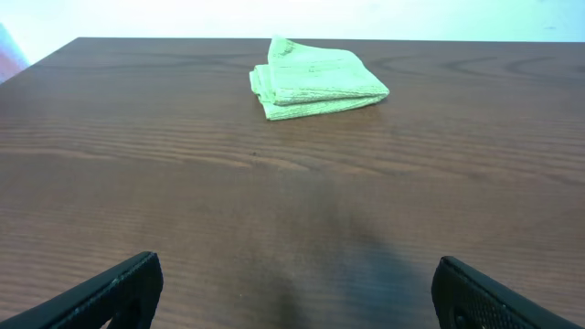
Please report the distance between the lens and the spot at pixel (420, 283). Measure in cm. 22.2 centimeters
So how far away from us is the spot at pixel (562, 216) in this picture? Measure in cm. 26.0 centimeters
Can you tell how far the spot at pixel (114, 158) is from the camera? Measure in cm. 33.6 centimeters
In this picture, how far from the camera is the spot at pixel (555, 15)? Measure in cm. 50.3 centimeters
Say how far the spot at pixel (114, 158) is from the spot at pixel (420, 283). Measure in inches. 13.2 inches
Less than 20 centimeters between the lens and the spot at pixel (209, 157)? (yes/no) no
